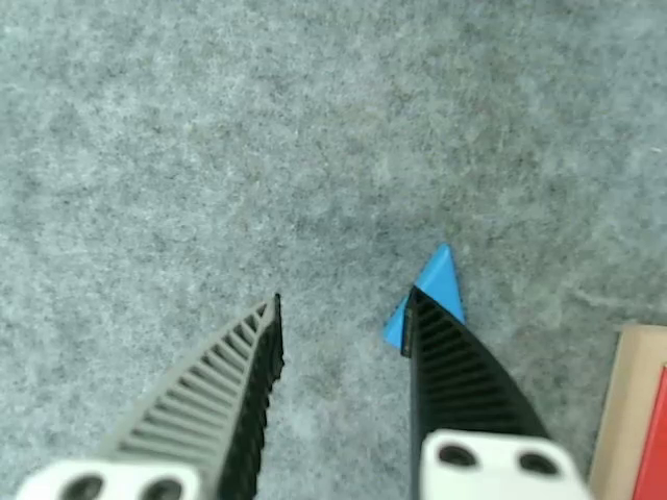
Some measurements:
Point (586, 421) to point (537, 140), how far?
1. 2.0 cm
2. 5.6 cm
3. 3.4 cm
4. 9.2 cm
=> 4.
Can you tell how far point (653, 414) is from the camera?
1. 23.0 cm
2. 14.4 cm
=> 2.
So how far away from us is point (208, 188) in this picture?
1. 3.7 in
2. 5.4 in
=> 2.
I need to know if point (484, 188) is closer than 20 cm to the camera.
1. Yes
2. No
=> 1.
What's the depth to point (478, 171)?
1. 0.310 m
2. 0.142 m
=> 2.
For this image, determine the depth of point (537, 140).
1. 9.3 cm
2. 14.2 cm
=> 2.
